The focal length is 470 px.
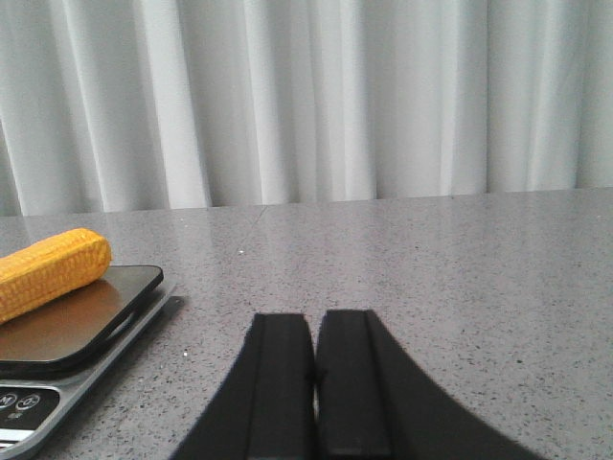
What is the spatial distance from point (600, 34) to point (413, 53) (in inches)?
9.49

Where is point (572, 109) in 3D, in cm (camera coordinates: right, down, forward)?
(36.8, -14.9, 65.1)

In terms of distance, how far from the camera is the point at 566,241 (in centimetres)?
49.8

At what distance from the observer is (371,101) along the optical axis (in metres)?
0.680

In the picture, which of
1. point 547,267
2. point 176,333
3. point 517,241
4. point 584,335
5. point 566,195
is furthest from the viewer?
point 566,195

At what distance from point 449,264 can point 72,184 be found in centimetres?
62.7

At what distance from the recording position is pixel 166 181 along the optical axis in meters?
0.765

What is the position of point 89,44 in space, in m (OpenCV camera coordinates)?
(-0.307, -0.250, 0.683)

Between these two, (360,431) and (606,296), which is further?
(606,296)

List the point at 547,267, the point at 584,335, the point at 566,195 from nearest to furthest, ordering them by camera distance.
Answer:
the point at 584,335 < the point at 547,267 < the point at 566,195

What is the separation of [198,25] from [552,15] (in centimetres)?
47.6

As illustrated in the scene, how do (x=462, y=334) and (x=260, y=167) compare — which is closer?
(x=462, y=334)

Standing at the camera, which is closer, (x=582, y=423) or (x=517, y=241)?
(x=582, y=423)

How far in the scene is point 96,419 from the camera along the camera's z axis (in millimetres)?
280

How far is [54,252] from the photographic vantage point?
0.353m

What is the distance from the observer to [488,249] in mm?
493

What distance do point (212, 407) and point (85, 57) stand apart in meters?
0.730

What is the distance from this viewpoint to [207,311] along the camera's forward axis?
402 mm

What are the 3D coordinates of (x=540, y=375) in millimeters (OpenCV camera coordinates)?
(146, 96, 293)

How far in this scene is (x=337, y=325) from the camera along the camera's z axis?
0.332 ft

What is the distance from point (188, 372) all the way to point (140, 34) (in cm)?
55.6

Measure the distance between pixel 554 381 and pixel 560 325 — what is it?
0.236 ft

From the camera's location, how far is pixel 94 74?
2.283 feet
